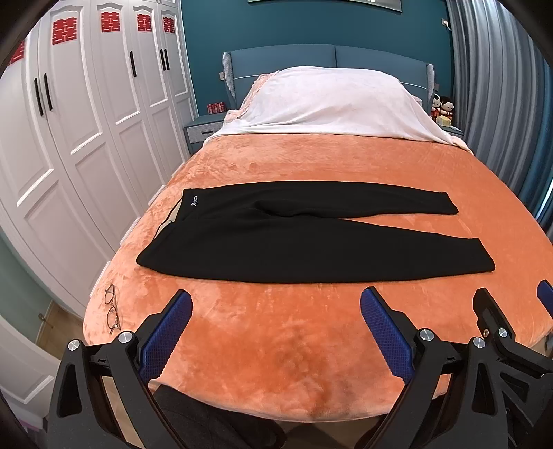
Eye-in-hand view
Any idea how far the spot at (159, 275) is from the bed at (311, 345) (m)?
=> 0.360 m
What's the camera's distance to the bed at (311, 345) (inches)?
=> Roughly 12.3 in.
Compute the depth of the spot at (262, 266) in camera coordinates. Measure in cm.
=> Maybe 43.8 cm.
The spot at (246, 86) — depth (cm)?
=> That's 154.4 cm.
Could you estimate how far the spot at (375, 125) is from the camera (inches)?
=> Roughly 39.8 in from the viewpoint.
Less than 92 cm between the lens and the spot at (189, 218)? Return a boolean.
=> True
